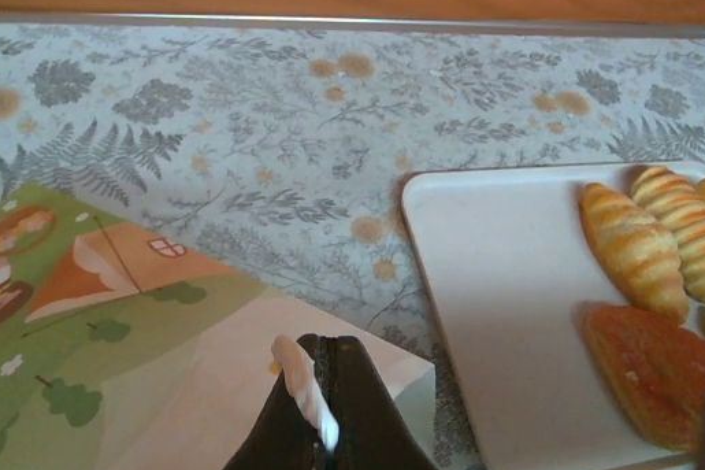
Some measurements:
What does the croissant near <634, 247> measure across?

It measures about 6.2 cm.

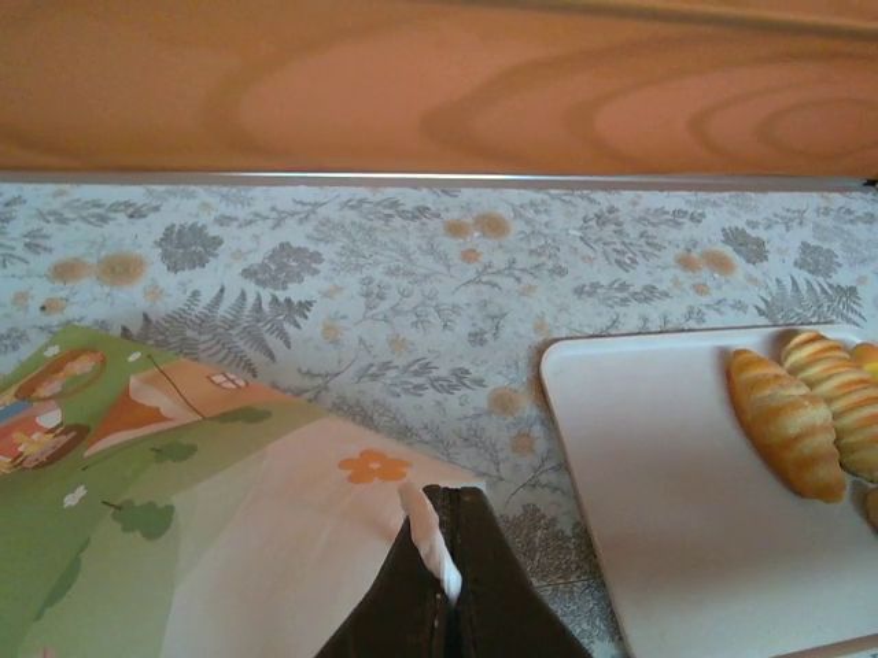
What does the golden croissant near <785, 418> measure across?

It measures about 6.4 cm.

